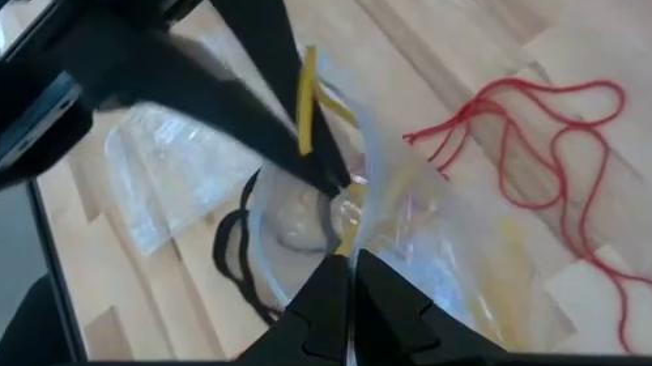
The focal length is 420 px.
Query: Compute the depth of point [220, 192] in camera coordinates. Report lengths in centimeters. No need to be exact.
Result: About 36 cm from the camera.
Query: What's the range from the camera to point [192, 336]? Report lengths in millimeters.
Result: 345 mm or so.
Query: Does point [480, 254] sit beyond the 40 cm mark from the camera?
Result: no
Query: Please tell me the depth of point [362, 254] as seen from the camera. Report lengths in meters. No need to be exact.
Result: About 0.10 m.
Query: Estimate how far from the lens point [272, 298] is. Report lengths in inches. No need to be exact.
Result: I'd estimate 13 in.
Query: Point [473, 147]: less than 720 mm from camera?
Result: yes
